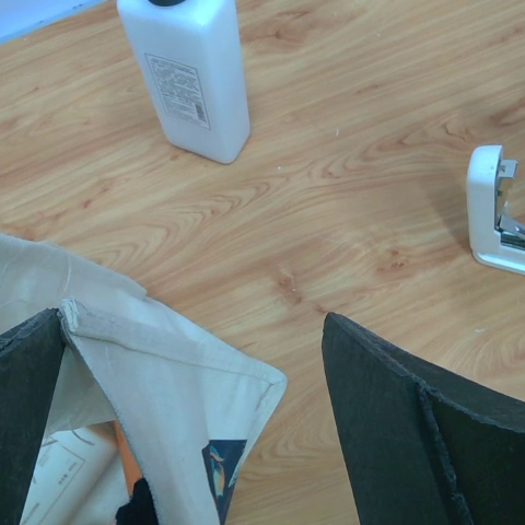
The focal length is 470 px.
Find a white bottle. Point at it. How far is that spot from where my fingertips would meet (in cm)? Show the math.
Where the fingertips would meet: pixel (191, 322), depth ~ 14.9 cm
White bottle: pixel (182, 32), depth ~ 31.3 cm
Ahead = object depth - fingertip depth = 31.3 - 14.9 = 16.4 cm
Right of the fingertips ~ -0.8 cm
Down from the fingertips ~ -17.3 cm
Straight-line distance = sqrt(ahead**2 + right**2 + down**2) = sqrt(16.4**2 + (-0.8)**2 + (-17.3)**2) = 23.9 cm
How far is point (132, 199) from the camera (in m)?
0.454
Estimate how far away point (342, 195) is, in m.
0.416
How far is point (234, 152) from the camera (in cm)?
43.7
